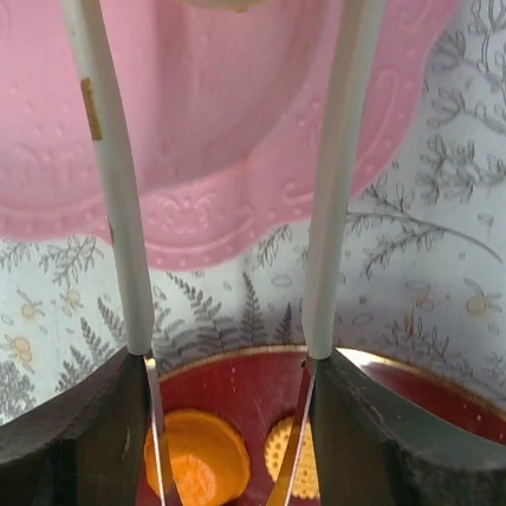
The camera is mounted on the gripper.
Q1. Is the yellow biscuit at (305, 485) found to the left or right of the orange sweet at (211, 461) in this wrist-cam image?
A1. right

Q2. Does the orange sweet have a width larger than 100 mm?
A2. No.

